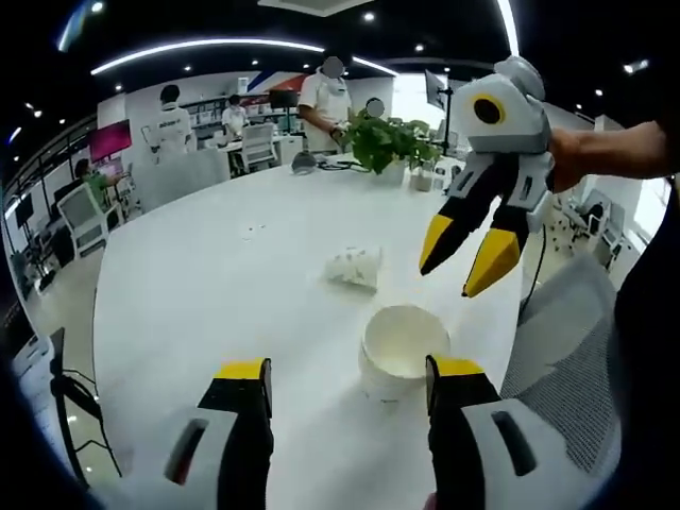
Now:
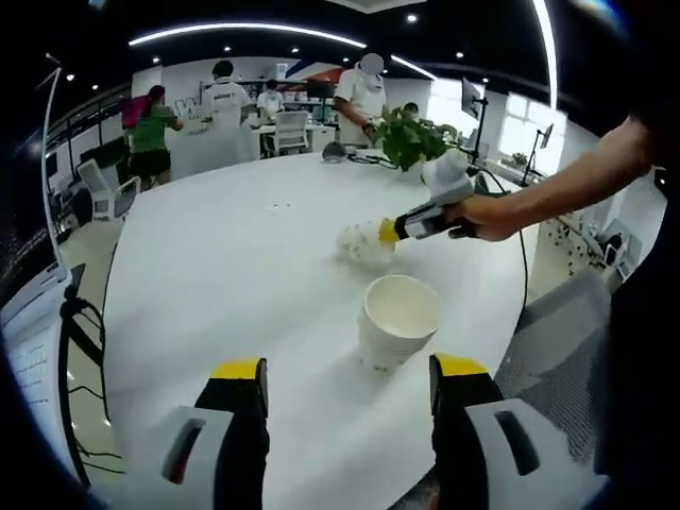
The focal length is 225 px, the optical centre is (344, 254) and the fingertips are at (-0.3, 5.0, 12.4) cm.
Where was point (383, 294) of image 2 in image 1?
[385, 326]
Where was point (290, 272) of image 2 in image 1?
[278, 301]
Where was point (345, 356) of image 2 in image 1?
[350, 387]
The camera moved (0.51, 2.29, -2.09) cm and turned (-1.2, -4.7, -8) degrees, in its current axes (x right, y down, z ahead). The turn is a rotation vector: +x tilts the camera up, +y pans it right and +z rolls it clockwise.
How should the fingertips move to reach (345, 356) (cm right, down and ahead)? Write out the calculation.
In image 1: (350, 387)
Lens distortion: too large to triangulate
Estimated depth ≈ 25.8 cm
Right of the camera ≈ 0.1 cm
Down from the camera ≈ 12.6 cm
From the fingertips = (right, down, depth) - fingertips = (0.1, 12.6, 25.8) - (-0.3, 5.0, 12.4) = (0.4, 7.6, 13.4) cm
Between the fingers? no
